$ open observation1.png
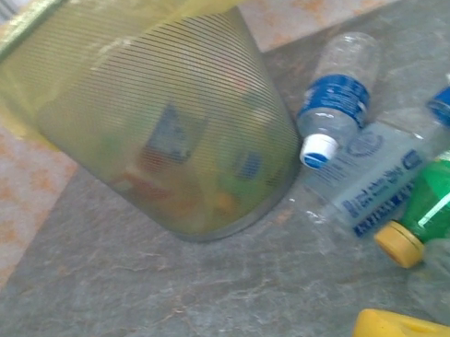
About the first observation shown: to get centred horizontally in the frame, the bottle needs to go left.
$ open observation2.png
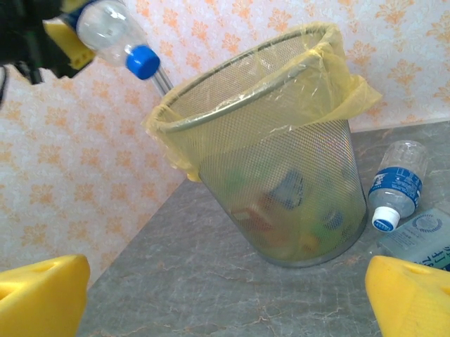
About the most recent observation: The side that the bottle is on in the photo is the right.
